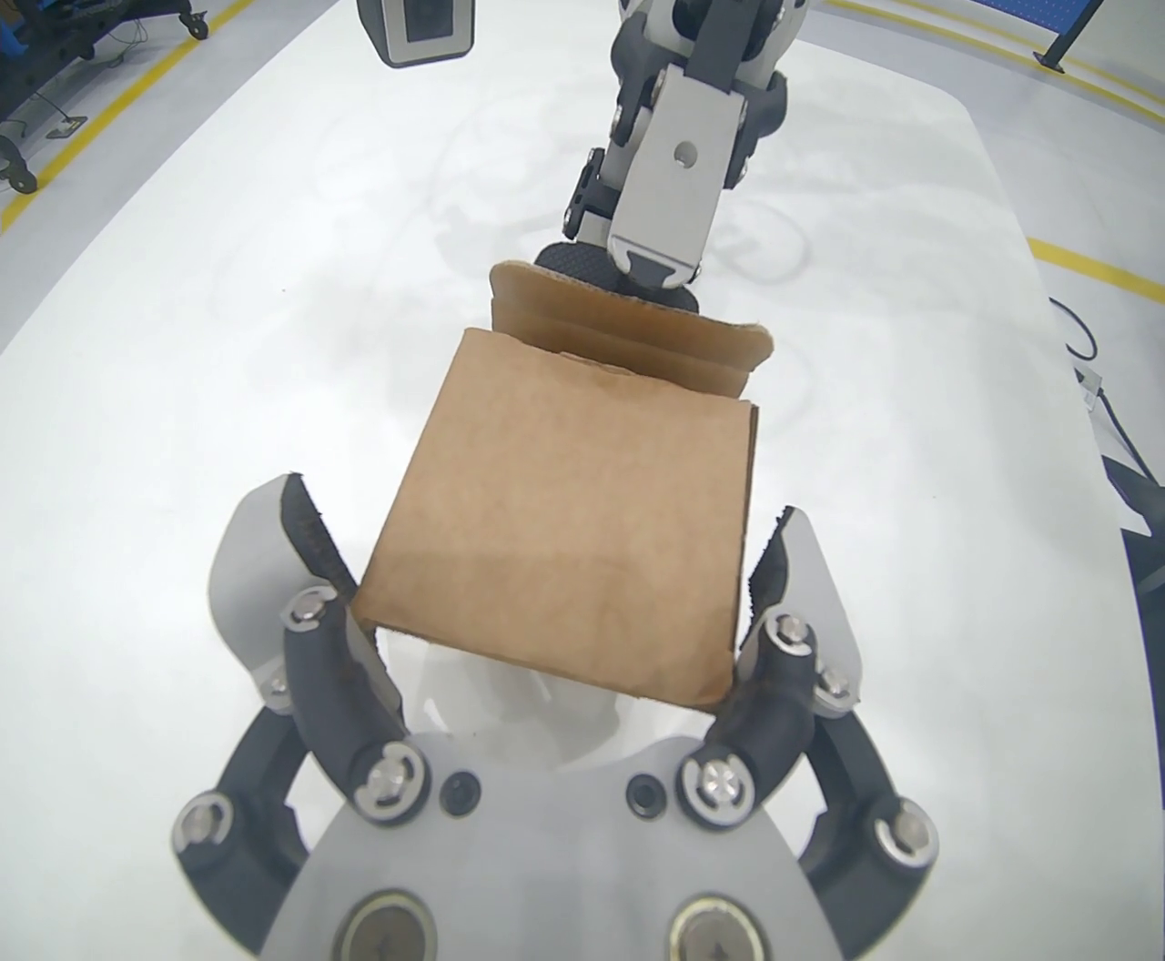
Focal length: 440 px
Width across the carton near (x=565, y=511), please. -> 8.7 centimetres.
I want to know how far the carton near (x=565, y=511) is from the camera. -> 10.8 centimetres.
